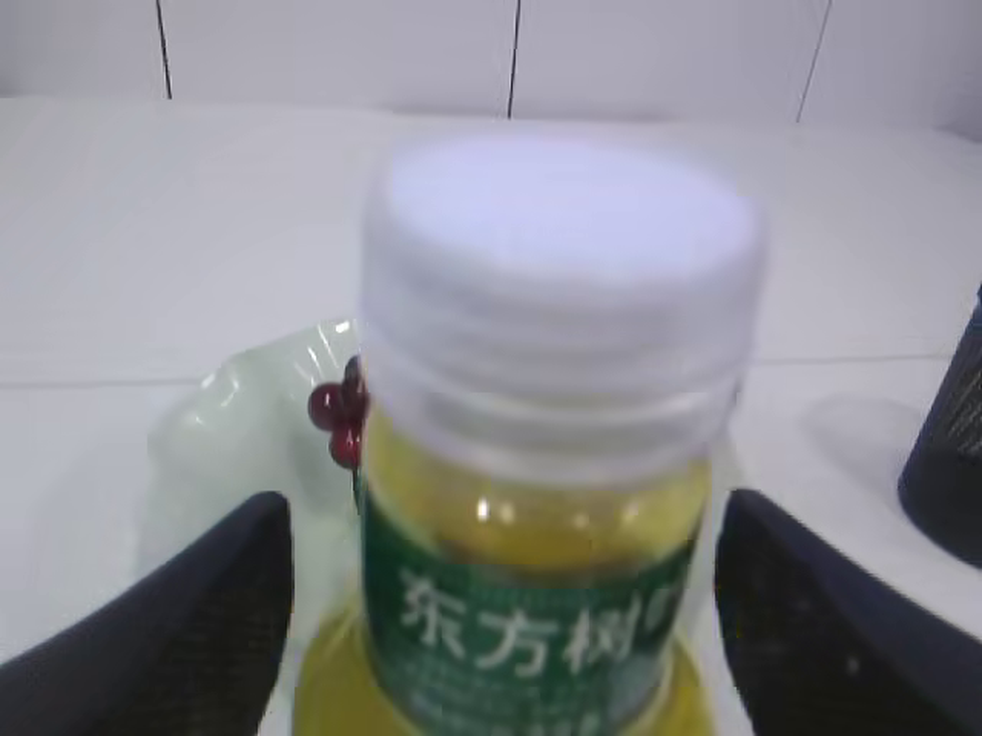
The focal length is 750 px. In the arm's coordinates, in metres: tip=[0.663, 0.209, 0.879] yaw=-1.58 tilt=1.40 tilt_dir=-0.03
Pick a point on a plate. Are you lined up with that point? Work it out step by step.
Plate: pixel (232, 416)
Where the gripper would land if lowered straight down: below the picture
Offset right in the picture ~ -0.097 m
Offset up in the picture ~ 0.156 m
Picture right, in the arm's axes = (cos(yaw), sin(yaw)) = (cos(-1.58), sin(-1.58)) = (-0.009, -1.000)
Picture up, in the arm's axes = (-sin(yaw), cos(yaw)) = (1.000, -0.009)
Move = offset right * picture right + offset up * picture up = -0.097 * (-0.009, -1.000) + 0.156 * (1.000, -0.009) = (0.157, 0.096) m
New position = tip + move = (0.663, 0.209) + (0.157, 0.096) = (0.820, 0.305) m
Length of the move = sqrt(0.157**2 + 0.096**2) = 0.184 m
Lined up (within 0.02 m)? 0.184 >= 0.02, so no
